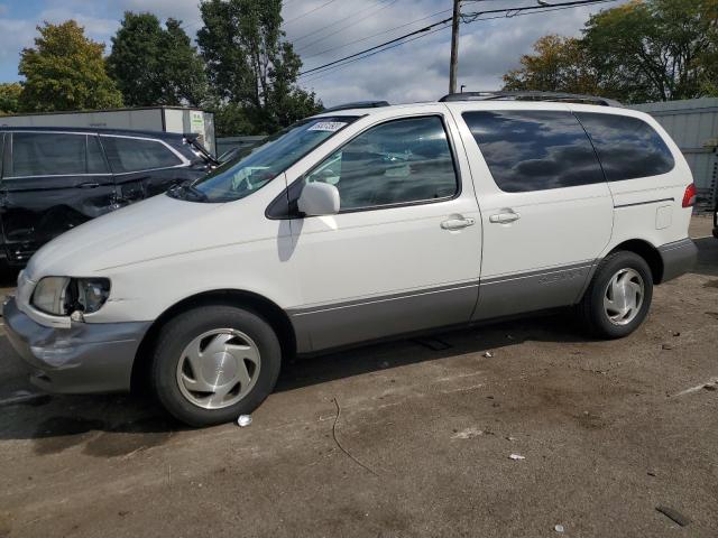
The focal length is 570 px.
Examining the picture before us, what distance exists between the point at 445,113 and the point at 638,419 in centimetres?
226

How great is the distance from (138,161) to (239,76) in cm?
4216

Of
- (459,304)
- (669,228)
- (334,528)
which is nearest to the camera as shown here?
(334,528)

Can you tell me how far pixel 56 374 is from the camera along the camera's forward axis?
2953 millimetres

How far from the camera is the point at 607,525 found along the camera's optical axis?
7.95 ft

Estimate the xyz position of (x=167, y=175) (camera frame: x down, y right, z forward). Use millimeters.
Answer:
(-1114, -2274, 6777)

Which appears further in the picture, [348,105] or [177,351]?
[348,105]

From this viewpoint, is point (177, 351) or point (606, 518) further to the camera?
point (177, 351)

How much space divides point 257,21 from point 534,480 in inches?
1841

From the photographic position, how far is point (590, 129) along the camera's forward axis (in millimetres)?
4395

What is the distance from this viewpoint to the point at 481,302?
12.9 feet

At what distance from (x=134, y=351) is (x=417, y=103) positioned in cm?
241

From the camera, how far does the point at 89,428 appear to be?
3355mm

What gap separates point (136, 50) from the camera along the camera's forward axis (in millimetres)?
45875

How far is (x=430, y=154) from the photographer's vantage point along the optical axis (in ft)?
12.3

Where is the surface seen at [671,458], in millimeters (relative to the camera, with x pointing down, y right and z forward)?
(972, 1597, 2914)

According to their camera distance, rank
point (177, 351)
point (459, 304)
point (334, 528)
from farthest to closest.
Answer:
1. point (459, 304)
2. point (177, 351)
3. point (334, 528)

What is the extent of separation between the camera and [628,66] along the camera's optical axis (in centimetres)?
4097

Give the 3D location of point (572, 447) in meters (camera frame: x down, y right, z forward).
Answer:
(0.95, 1.14, 3.04)

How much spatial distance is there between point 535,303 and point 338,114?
1.96m

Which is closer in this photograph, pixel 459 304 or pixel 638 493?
pixel 638 493

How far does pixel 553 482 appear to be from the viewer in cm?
273

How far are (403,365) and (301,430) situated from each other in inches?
44.6
